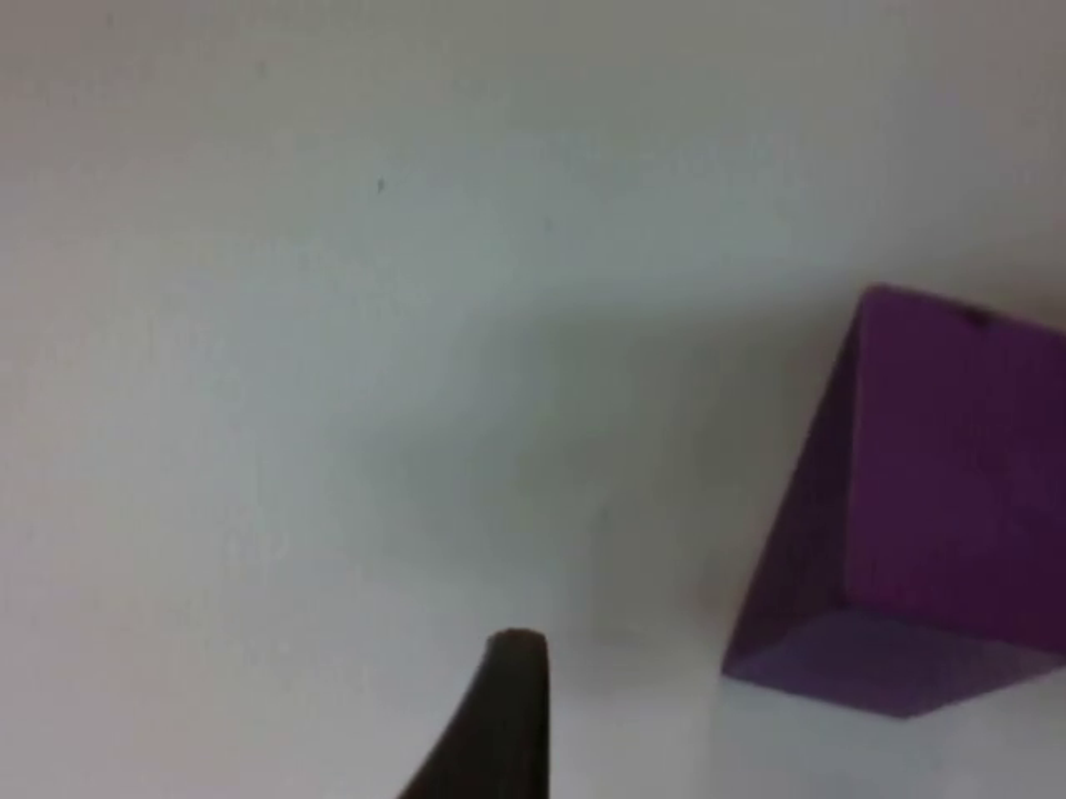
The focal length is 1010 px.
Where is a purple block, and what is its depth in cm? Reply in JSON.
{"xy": [941, 500], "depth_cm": 12.0}
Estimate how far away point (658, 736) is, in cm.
15.6
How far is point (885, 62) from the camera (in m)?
0.126
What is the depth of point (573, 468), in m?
0.142
